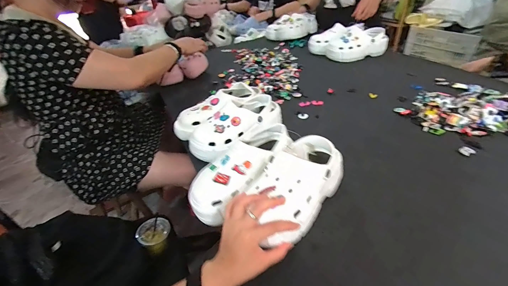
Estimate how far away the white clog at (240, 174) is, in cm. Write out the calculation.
Endpoints: (280, 123), (198, 219)
Actual span ≈ 25.5 cm
Span in pixels = √((280 − 198)² + (219 − 123)²) = 126 px
Focal length ≈ 250 px
Depth = focal length × actual span ÷ span in pixels = 250 × 25.5 ÷ 126 = 50.6 cm
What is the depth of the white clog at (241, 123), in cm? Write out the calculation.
Endpoints: (189, 151), (277, 103)
Actual span ≈ 25.5 cm
Span in pixels = √((277 − 189)² + (151 − 103)²) = 100 px
Depth = focal length × actual span ÷ span in pixels = 250 × 25.5 ÷ 100 = 63.8 cm
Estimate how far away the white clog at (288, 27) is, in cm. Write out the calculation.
Endpoints: (265, 32), (317, 23)
Actual span ≈ 28.8 cm
Span in pixels = √((317 − 265)² + (32 − 23)²) = 53 px
Depth = focal length × actual span ÷ span in pixels = 250 × 28.8 ÷ 53 = 135.8 cm
